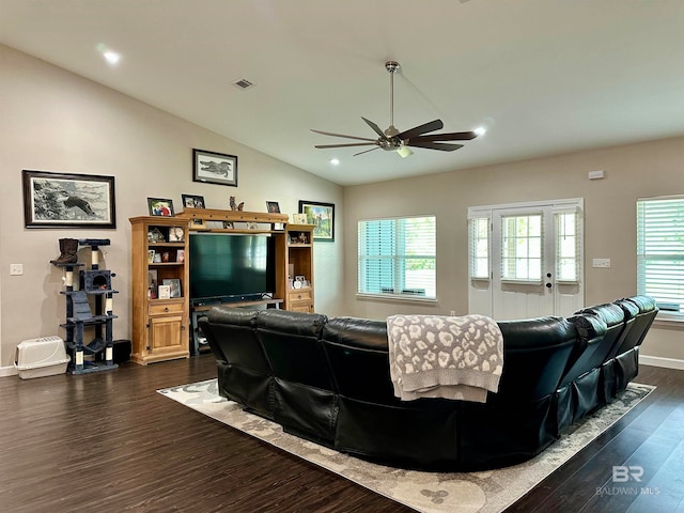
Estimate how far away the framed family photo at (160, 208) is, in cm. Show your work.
Edges: (147, 206), (173, 207)
Physical span ≈ 36.2 cm
Apparent span = √((173 − 147)² + (207 − 206)²) = 26 px
Focal length ≈ 450 px
Depth = focal length × physical span ÷ apparent span = 450 × 36.2 ÷ 26 = 626.5 cm
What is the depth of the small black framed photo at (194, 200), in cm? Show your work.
Edges: (181, 200), (204, 201)
Physical span ≈ 34.1 cm
Apparent span = √((204 − 181)² + (201 − 200)²) = 23 px
Depth = focal length × physical span ÷ apparent span = 450 × 34.1 ÷ 23 = 667.2 cm
